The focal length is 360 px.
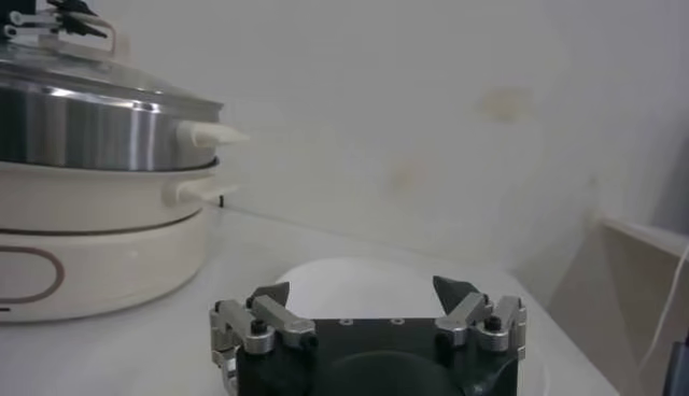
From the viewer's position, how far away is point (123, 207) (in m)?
0.33

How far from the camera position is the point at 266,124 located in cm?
71.9

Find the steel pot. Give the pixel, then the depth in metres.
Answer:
(97, 135), 0.296 metres

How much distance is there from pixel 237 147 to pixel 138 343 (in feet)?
1.56

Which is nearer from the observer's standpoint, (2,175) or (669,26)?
(2,175)

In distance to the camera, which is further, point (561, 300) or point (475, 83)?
point (561, 300)

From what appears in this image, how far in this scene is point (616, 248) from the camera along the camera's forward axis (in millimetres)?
696

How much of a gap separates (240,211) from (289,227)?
0.12 metres

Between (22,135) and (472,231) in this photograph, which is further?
(472,231)

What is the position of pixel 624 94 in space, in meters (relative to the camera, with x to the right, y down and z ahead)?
(0.498, -0.194, 0.636)

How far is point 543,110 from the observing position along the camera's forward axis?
0.66 meters

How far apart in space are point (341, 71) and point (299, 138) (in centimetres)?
15.2

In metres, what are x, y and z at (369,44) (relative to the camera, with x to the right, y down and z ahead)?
(0.040, -0.294, 0.665)

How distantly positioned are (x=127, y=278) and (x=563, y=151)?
0.72m

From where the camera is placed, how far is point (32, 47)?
0.33 m

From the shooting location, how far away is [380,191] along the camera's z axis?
2.370ft

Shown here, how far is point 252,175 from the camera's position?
743mm

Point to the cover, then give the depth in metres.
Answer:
(108, 84), 0.293 metres

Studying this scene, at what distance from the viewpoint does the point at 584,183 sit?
678mm
